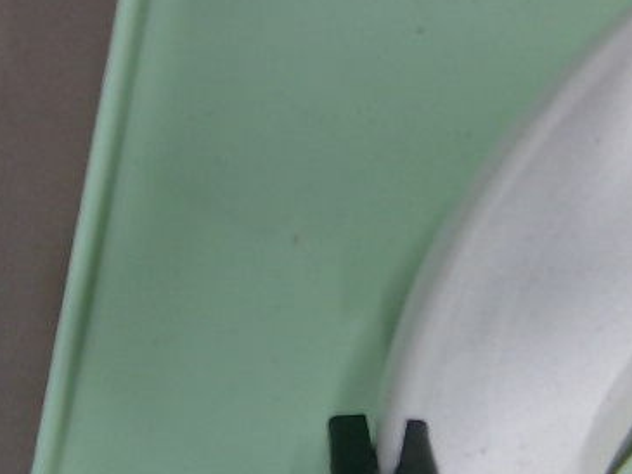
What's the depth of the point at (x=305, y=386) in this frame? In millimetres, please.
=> 188 mm
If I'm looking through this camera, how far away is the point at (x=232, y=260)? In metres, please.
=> 0.173 m
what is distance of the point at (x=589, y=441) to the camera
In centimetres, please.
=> 18.9 cm
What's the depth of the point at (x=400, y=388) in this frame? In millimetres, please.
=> 167 mm
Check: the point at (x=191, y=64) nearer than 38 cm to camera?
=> yes
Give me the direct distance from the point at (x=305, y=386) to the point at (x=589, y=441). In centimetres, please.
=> 6.7 cm
